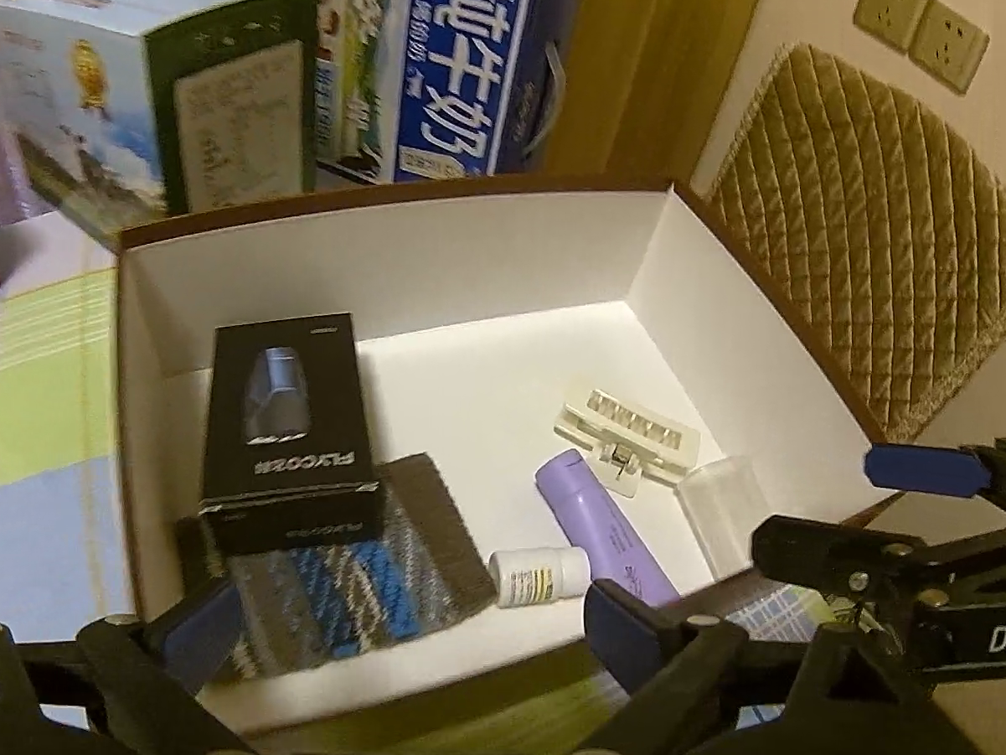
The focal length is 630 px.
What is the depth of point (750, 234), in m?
0.695
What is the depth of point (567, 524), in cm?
32.5
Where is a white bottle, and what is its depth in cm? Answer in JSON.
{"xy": [539, 575], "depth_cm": 29.3}
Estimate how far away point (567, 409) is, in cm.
35.6
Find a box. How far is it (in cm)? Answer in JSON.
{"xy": [152, 86], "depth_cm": 26.9}
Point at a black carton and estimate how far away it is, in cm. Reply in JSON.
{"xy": [287, 468], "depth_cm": 27.2}
